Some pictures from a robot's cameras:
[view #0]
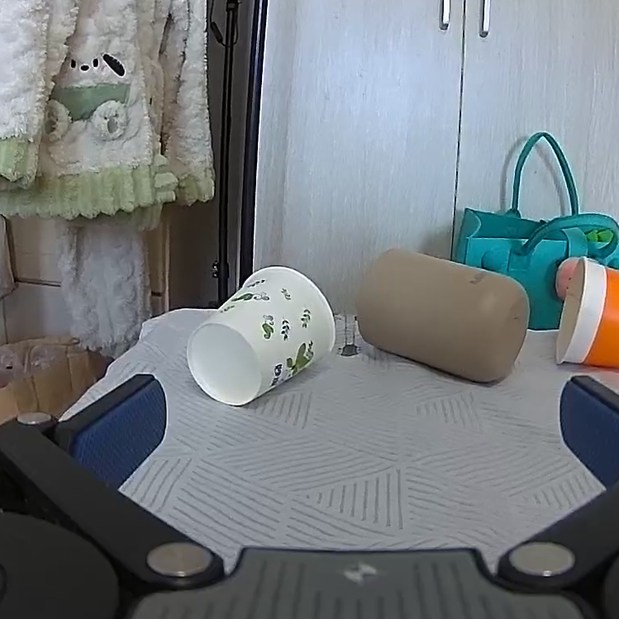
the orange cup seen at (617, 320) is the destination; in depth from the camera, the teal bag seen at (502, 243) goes closer
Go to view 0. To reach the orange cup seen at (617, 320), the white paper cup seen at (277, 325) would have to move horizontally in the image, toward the right.
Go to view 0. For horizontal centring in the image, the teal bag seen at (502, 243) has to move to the left.
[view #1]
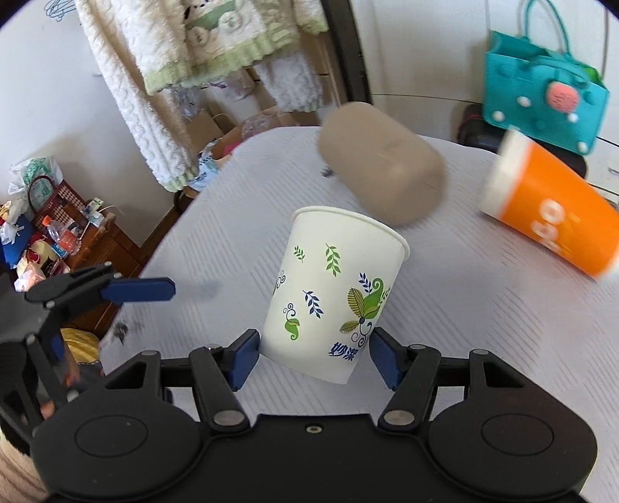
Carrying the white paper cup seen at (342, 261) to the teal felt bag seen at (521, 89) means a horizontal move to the right in the frame.
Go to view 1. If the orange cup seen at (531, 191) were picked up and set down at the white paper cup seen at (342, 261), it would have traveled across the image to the left.
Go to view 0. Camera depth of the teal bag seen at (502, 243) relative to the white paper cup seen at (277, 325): farther.
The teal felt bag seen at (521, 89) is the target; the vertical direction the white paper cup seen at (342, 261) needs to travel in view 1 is up.
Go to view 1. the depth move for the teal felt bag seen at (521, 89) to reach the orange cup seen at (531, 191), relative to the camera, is closer
